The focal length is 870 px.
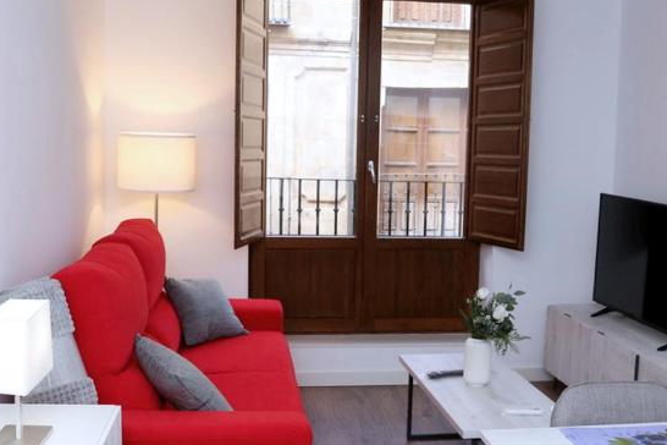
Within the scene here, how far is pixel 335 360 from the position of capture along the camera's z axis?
5.92 metres

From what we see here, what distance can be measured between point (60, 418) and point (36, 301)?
1.41ft

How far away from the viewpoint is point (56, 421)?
102 inches

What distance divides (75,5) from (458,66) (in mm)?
2594

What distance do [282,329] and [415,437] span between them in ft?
3.96

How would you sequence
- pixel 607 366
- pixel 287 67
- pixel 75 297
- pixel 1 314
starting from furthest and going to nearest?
pixel 287 67 > pixel 607 366 > pixel 75 297 > pixel 1 314

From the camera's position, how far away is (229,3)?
5556mm

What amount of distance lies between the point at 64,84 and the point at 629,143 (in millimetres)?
3596

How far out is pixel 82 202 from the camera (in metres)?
4.69

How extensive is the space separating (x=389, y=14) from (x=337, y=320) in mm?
2065

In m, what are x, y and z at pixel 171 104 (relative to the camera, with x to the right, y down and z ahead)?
(-1.01, -0.74, 5.54)

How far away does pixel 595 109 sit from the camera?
5941 millimetres

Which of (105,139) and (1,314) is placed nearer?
(1,314)

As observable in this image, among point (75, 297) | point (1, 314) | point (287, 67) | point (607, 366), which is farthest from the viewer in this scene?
point (287, 67)

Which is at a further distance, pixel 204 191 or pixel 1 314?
pixel 204 191

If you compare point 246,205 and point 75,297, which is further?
point 246,205

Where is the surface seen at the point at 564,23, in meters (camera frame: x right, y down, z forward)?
(1.55, -1.32, 5.84)

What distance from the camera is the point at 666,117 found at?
17.4ft

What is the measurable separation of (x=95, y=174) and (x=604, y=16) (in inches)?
137

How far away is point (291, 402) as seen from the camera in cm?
371

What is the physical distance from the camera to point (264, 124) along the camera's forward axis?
555cm

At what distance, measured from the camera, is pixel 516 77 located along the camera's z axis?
5.50m

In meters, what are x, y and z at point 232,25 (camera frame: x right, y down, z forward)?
(-0.63, -1.24, 5.57)
